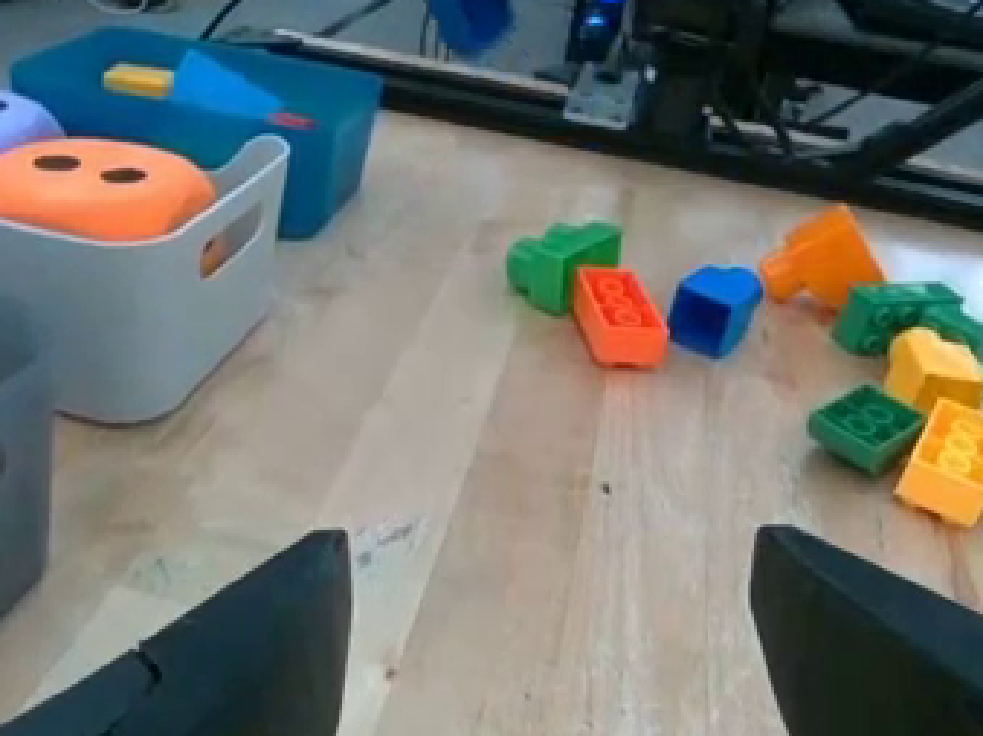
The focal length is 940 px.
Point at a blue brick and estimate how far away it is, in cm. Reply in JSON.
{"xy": [720, 294], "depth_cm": 47.6}
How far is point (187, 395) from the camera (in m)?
0.391
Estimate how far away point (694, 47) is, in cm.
68.9
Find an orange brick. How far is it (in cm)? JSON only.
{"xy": [952, 473], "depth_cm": 38.3}
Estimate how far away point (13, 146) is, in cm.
38.7
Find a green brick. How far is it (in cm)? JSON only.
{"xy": [868, 427], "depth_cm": 41.0}
